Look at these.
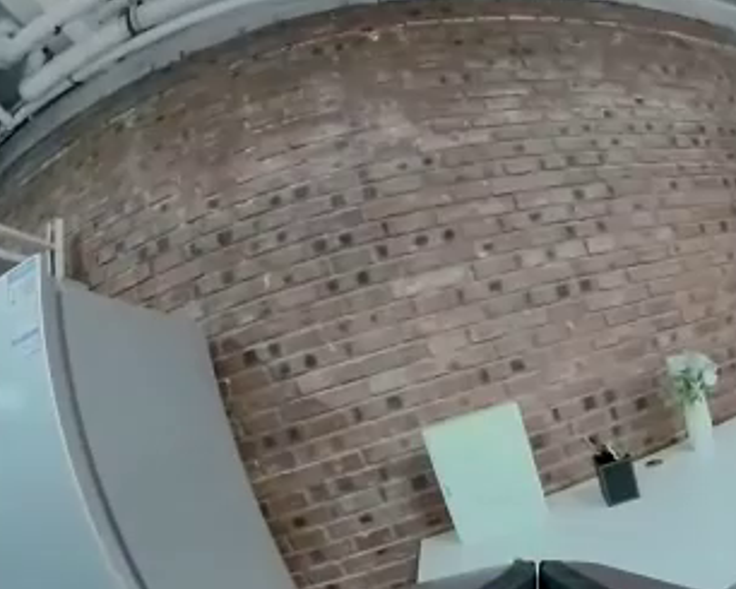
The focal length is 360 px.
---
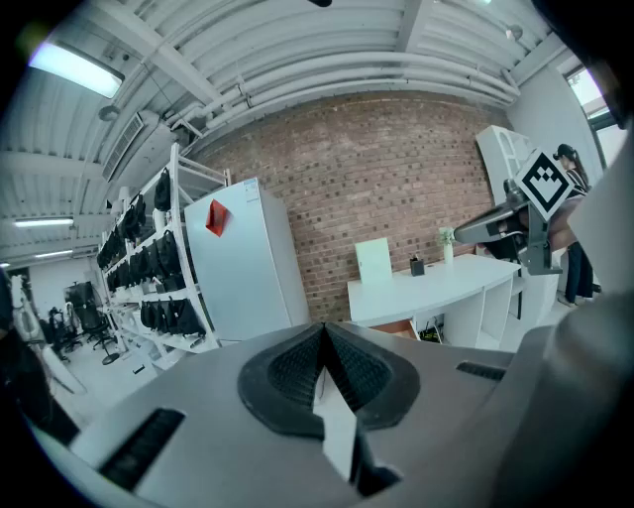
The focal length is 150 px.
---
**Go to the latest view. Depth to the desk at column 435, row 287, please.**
approximately 80.0 centimetres

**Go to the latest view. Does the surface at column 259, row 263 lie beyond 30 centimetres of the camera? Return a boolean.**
true

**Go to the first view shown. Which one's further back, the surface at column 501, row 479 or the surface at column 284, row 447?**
the surface at column 284, row 447

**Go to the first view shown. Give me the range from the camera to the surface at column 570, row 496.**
approximately 78.0 centimetres

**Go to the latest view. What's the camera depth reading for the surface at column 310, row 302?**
approximately 134.0 centimetres

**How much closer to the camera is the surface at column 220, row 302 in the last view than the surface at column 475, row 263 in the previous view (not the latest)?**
29.5 centimetres

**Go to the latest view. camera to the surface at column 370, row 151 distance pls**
approximately 116.7 centimetres

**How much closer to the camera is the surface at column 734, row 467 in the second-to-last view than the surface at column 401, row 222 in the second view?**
71.0 centimetres

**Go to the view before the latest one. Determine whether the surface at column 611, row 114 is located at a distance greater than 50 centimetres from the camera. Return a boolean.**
true

